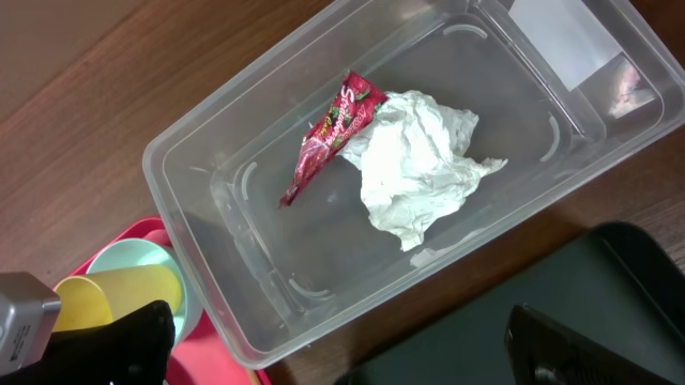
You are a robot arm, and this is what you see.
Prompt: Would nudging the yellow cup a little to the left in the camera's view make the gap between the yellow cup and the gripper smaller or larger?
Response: Larger.

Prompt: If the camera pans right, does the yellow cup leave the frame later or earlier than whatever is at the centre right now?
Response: Earlier.

